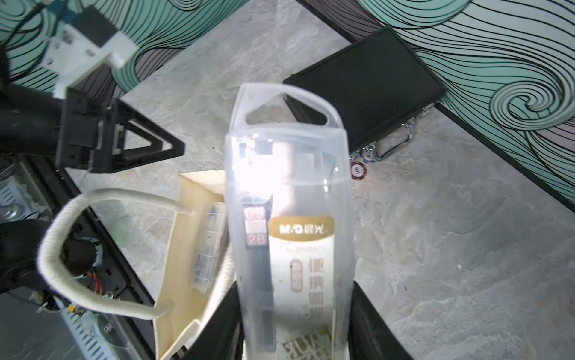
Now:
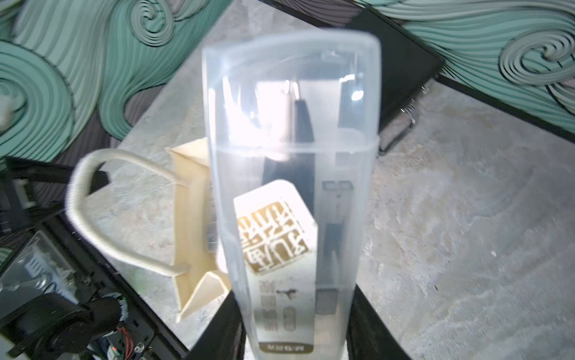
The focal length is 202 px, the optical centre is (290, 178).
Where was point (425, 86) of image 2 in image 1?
[426, 108]
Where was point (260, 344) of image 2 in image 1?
moved
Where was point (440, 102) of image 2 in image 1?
[436, 126]
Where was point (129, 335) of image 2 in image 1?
[99, 282]
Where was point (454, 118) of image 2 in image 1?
[445, 143]
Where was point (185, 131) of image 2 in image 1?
[195, 97]
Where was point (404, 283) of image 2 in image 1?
[378, 279]
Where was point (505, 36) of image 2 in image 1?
[499, 81]
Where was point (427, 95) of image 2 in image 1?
[425, 117]
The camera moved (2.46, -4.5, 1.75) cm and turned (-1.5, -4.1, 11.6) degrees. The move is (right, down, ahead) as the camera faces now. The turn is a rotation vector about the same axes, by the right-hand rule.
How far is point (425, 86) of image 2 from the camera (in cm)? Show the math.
Same point in image 1: (426, 108)
Lens distortion: small, but non-square pixels can throw off triangulation
Depth by eye ≈ 39.7 cm
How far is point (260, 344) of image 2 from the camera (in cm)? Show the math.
Same point in image 1: it moved, so can't triangulate
Depth by eye ≈ 7.3 cm
